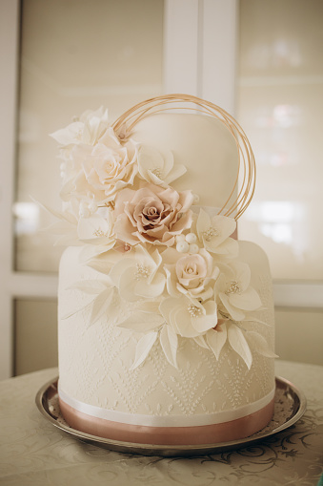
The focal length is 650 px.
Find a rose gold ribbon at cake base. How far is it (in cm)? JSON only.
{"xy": [168, 433], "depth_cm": 64.3}
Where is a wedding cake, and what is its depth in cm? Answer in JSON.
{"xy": [161, 278], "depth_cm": 62.3}
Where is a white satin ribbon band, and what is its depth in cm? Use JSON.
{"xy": [165, 418], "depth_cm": 64.4}
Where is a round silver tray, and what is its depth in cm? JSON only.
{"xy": [278, 423], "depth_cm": 71.9}
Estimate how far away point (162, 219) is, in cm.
63.6
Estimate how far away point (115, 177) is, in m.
0.650
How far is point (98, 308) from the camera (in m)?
0.638
